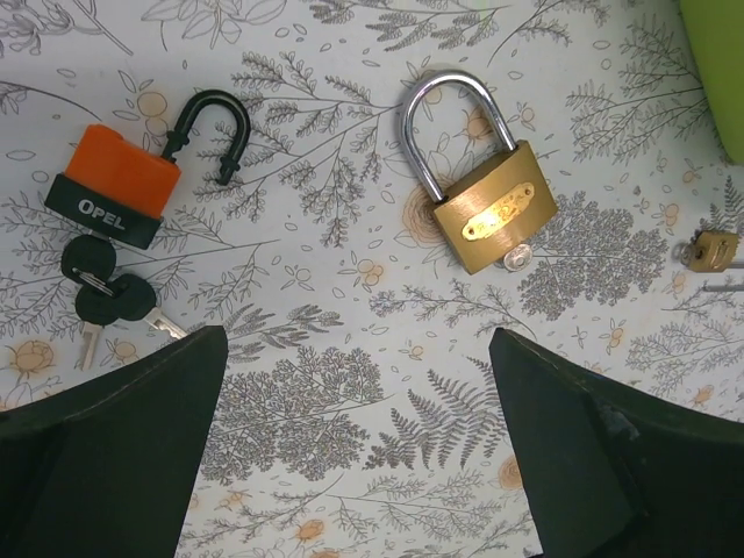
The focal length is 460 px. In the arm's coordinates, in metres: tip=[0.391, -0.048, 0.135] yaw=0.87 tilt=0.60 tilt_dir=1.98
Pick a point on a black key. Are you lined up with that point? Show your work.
Black key: at (86, 255)
Spot straight below the gripper: (301, 247)
Gap right in the image ≈ -0.104 m
Gap up in the image ≈ 0.008 m
Image right, in the arm's axes = (cos(yaw), sin(yaw)) = (cos(0.87), sin(0.87)) = (0.645, 0.764)
Image up, in the arm's axes = (-sin(yaw), cos(yaw)) = (-0.764, 0.645)
Move = gap right · image right + gap up · image up = -0.104 · (0.645, 0.764) + 0.008 · (-0.764, 0.645) = (-0.073, -0.074) m
New position = tip + move = (0.391, -0.048) + (-0.073, -0.074) = (0.318, -0.122) m
Length of the move = √((-0.073)² + (-0.074)²) = 0.104 m
Lined up (within 0.02 m)? 0.104 ≥ 0.02, so no
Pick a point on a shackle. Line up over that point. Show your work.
Shackle: at (450, 76)
Spot straight below the gripper: (301, 247)
Gap right in the image ≈ 0.080 m
Gap up in the image ≈ 0.088 m
Image right, in the arm's axes = (cos(yaw), sin(yaw)) = (cos(0.87), sin(0.87)) = (0.645, 0.764)
Image up, in the arm's axes = (-sin(yaw), cos(yaw)) = (-0.764, 0.645)
Move = gap right · image right + gap up · image up = 0.080 · (0.645, 0.764) + 0.088 · (-0.764, 0.645) = (-0.016, 0.118) m
New position = tip + move = (0.391, -0.048) + (-0.016, 0.118) = (0.375, 0.070) m
Length of the move = √((-0.016)² + 0.118²) = 0.119 m
Lined up to begin with (within 0.02 m)? 0.119 ≥ 0.02, so no
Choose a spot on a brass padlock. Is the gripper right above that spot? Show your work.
Brass padlock: at (500, 204)
Spot straight below the gripper: (301, 247)
Gap right in the image ≈ 0.110 m
Gap up in the image ≈ 0.021 m
Image right, in the arm's axes = (cos(yaw), sin(yaw)) = (cos(0.87), sin(0.87)) = (0.645, 0.764)
Image up, in the arm's axes = (-sin(yaw), cos(yaw)) = (-0.764, 0.645)
Move = gap right · image right + gap up · image up = 0.110 · (0.645, 0.764) + 0.021 · (-0.764, 0.645) = (0.055, 0.098) m
New position = tip + move = (0.391, -0.048) + (0.055, 0.098) = (0.446, 0.050) m
Length of the move = √(0.055² + 0.098²) = 0.112 m
Lined up (within 0.02 m)? 0.112 ≥ 0.02, so no
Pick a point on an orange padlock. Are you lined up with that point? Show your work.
Orange padlock: at (114, 188)
Spot straight below the gripper: (301, 247)
Gap right in the image ≈ -0.085 m
Gap up in the image ≈ 0.038 m
Image right, in the arm's axes = (cos(yaw), sin(yaw)) = (cos(0.87), sin(0.87)) = (0.645, 0.764)
Image up, in the arm's axes = (-sin(yaw), cos(yaw)) = (-0.764, 0.645)
Move = gap right · image right + gap up · image up = -0.085 · (0.645, 0.764) + 0.038 · (-0.764, 0.645) = (-0.084, -0.040) m
New position = tip + move = (0.391, -0.048) + (-0.084, -0.040) = (0.307, -0.088) m
Length of the move = √((-0.084)² + (-0.040)²) = 0.093 m
Lined up (within 0.02 m)? 0.093 ≥ 0.02, so no
